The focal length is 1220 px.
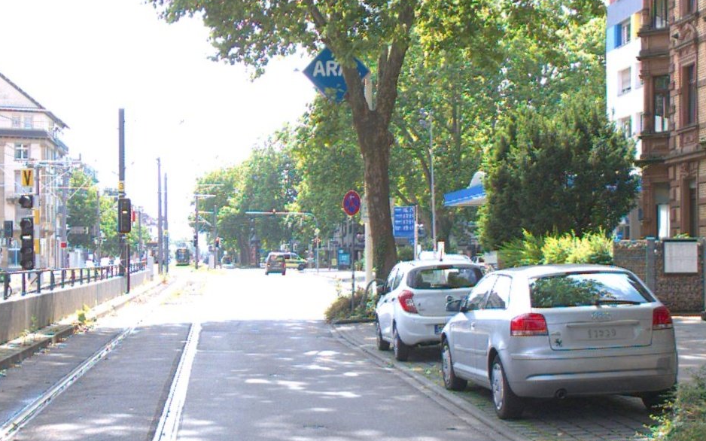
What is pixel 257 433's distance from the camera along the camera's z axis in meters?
10.6

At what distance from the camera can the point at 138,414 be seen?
11.8 m

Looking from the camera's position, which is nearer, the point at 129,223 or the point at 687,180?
the point at 687,180

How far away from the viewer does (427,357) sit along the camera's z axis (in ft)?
61.6

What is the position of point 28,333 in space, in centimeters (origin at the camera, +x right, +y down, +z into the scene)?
(-588, 196, 2161)

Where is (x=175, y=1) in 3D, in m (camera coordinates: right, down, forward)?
(-4.41, -5.19, 30.08)

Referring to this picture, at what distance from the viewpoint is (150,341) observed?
2262 centimetres

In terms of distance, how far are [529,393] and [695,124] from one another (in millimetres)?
31309

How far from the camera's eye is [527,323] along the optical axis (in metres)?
11.5

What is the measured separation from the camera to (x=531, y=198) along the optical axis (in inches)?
1603

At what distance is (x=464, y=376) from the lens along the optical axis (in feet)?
47.0

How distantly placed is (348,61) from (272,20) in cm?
239

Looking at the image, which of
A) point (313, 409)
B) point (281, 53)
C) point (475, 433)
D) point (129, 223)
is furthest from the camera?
point (129, 223)

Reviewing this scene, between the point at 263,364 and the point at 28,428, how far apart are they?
23.4 feet

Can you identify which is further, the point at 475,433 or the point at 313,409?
the point at 313,409

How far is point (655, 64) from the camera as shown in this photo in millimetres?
44435

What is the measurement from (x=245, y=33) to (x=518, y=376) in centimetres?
2179

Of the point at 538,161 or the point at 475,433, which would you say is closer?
the point at 475,433

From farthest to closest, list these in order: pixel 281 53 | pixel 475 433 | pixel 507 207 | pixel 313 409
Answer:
pixel 507 207 > pixel 281 53 > pixel 313 409 > pixel 475 433

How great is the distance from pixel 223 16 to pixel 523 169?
44.3ft

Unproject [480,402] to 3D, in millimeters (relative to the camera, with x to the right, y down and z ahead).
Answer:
(1349, 1851, 13020)

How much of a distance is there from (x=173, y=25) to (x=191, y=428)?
24959 mm

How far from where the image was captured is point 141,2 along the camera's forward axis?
33.2 metres
